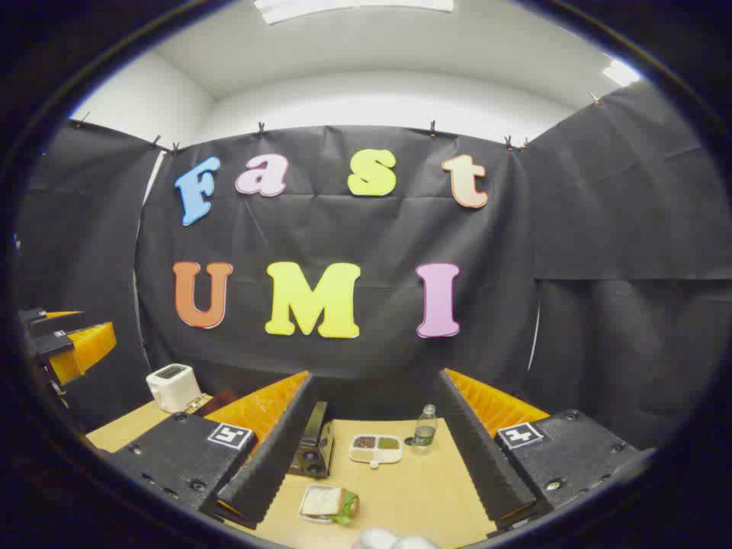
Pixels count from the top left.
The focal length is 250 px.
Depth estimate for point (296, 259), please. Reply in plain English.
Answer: The depth of point (296, 259) is 83.5 centimeters.
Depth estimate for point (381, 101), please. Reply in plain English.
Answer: The depth of point (381, 101) is 93.0 centimeters.
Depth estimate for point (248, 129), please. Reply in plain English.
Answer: The depth of point (248, 129) is 89.8 centimeters.
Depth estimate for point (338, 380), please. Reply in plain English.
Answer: The depth of point (338, 380) is 78.6 centimeters.
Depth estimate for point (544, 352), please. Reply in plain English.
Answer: The depth of point (544, 352) is 68.1 centimeters.
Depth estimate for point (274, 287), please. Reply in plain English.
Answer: The depth of point (274, 287) is 82.6 centimeters.
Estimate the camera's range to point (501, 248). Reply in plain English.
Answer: The distance between the lens and point (501, 248) is 80.9 centimeters.
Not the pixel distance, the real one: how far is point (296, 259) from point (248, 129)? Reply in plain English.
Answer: Going straight from point (296, 259) to point (248, 129) covers 82.3 centimeters.
